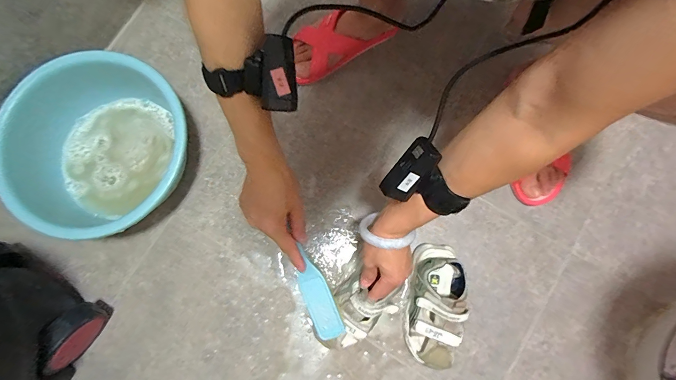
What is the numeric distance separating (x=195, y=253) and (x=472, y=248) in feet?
1.509

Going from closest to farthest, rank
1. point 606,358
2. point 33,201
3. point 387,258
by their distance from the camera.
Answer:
point 387,258
point 33,201
point 606,358

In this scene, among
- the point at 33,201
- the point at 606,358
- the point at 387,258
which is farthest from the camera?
the point at 606,358

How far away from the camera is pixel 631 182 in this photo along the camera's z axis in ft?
2.033

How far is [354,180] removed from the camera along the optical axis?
623 mm

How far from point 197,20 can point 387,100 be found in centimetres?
41.0

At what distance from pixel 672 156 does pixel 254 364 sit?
0.789 m

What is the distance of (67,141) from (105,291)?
0.258m

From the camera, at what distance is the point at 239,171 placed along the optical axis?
62.1 cm

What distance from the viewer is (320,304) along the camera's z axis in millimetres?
498

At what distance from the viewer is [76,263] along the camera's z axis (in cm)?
57.9

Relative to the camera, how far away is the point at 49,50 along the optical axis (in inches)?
21.89

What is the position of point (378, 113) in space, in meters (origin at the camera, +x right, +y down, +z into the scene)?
(0.072, -0.140, 0.653)

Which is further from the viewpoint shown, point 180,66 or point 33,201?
point 180,66

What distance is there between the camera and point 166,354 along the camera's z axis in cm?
55.7

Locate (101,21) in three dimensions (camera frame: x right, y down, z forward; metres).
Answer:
(-0.413, -0.294, 0.612)

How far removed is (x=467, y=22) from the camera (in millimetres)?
673

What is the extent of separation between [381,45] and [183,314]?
0.585 metres

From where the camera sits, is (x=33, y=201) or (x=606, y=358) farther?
(x=606, y=358)

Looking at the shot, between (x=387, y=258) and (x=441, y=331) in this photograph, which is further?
(x=441, y=331)

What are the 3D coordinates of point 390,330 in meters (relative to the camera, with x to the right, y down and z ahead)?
(0.083, 0.225, 0.573)

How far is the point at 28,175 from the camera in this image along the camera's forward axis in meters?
0.521

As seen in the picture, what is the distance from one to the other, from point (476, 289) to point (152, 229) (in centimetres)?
54.8
